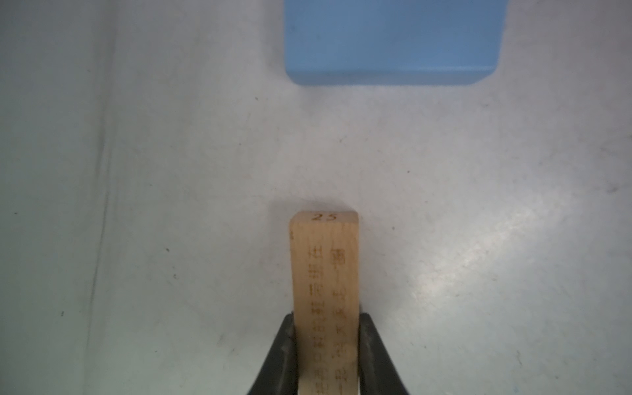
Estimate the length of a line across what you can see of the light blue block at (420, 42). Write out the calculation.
Actual span ≈ 5.8 cm
Edges: (284, 42), (500, 42)
Span in pixels = 500 − 284 = 216 px
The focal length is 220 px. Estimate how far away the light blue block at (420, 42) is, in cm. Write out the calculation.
Depth = focal length × actual span ÷ span in pixels = 220 × 5.8 ÷ 216 = 5.9 cm
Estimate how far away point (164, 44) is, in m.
0.078
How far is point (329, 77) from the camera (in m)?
0.069
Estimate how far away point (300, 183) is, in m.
0.084
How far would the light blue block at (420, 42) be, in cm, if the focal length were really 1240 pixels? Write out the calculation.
Depth = focal length × actual span ÷ span in pixels = 1240 × 5.8 ÷ 216 = 33.3 cm
